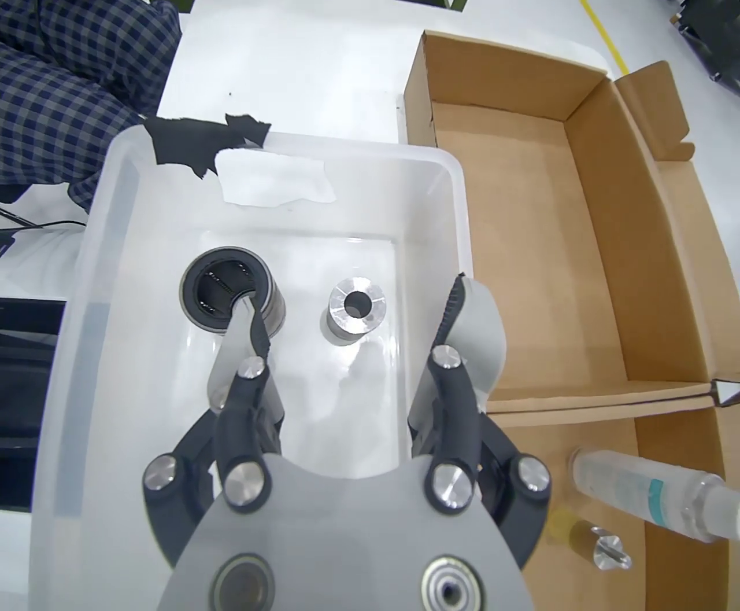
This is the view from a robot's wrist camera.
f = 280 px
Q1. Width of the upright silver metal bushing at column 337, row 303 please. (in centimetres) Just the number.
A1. 3.7

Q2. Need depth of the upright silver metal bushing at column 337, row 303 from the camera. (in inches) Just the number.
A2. 7.1

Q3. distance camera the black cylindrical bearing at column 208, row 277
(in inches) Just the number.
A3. 6.5

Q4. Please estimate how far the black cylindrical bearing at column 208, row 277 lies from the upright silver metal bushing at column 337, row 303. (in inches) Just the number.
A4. 3.1

